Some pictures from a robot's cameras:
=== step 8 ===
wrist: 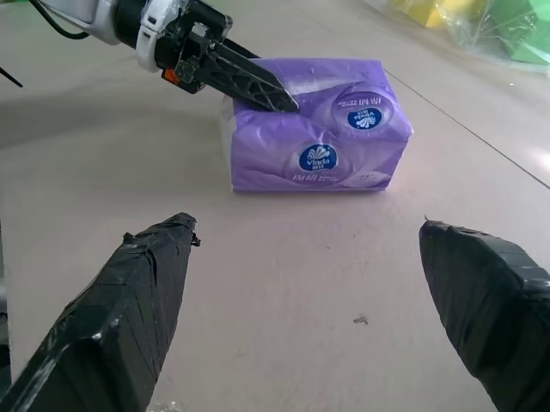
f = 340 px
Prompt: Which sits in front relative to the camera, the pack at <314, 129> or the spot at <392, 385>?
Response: The spot at <392, 385>

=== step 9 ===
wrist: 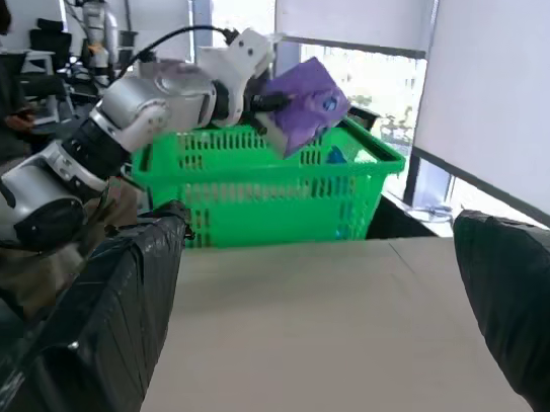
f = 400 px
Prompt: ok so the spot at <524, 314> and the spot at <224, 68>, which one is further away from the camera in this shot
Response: The spot at <224, 68>

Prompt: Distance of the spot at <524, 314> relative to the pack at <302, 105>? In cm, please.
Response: About 43.2 centimeters

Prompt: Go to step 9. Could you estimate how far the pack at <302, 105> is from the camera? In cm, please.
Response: About 48.1 centimeters

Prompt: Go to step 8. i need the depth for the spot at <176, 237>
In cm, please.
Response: About 8.9 centimeters

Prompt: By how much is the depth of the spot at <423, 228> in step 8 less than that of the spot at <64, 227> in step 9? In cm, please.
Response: 28.7 centimeters

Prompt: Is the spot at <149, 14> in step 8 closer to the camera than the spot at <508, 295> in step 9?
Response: No

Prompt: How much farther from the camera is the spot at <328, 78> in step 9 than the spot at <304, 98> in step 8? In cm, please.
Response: 22.7 centimeters

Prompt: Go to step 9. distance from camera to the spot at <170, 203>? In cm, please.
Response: About 10.3 centimeters

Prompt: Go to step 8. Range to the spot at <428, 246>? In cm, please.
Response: About 9.7 centimeters

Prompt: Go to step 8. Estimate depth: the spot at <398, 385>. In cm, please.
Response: About 17.5 centimeters

